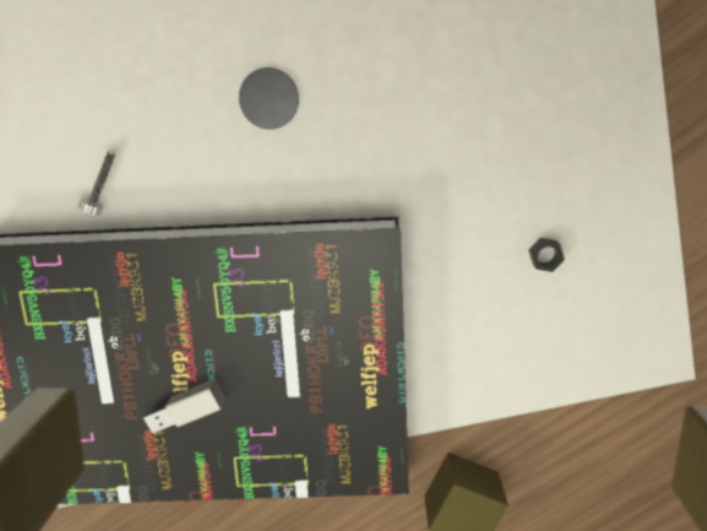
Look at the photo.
Find the distance between the nut seen at (555, 259) and the coin seen at (268, 98).
Answer:
About 0.140 m
Is the coin seen at (268, 98) less than 0.1 m from the camera? Return a boolean.
Answer:
False
Checking: how far is the plug seen at (186, 406) from the block seen at (465, 502)?
Answer:
About 0.131 m
In this picture, how far from the camera is the nut seen at (555, 259)?
Answer:
About 0.296 m
Using depth, how far is the bolt seen at (101, 179) from the spot at pixel (620, 530)?
Answer:
About 0.298 m
Compute the depth of the block seen at (465, 502) in camera coordinates.
Answer:
About 0.306 m
